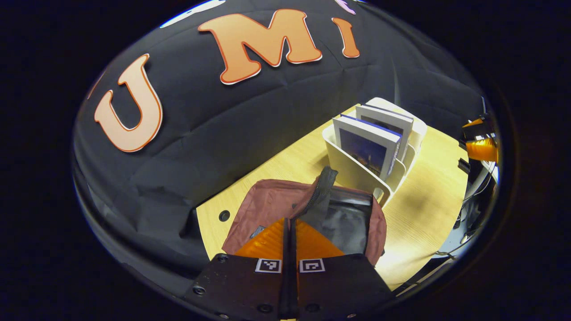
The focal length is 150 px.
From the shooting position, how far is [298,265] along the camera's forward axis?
0.07m

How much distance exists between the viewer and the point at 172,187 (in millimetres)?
424

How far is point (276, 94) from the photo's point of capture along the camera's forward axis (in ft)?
1.41

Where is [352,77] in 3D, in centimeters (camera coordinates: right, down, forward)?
(35.6, -51.4, 55.4)

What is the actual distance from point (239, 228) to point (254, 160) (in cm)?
33.0

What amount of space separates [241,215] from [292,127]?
1.411 ft

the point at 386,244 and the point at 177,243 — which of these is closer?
the point at 386,244

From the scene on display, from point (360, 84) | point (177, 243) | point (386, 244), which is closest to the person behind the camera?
point (386, 244)

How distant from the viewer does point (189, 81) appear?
255 mm

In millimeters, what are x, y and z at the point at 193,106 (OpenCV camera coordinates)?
(-252, -181, 307)

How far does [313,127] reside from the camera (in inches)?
26.19

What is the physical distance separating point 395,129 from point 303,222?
0.33 meters

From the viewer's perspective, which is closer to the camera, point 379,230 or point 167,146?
point 379,230

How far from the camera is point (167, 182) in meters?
0.40

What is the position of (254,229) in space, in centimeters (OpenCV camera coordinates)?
(-8.2, 19.9, 33.8)

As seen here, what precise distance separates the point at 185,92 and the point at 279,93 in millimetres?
303

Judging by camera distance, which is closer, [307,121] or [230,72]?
[230,72]

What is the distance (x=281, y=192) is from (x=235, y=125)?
0.28m

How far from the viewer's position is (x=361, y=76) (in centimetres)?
58.0

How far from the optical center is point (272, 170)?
0.60m

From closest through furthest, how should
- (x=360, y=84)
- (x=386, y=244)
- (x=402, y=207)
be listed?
1. (x=386, y=244)
2. (x=402, y=207)
3. (x=360, y=84)

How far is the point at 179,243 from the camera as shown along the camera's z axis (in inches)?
15.85

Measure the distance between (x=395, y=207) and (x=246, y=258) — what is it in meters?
0.44
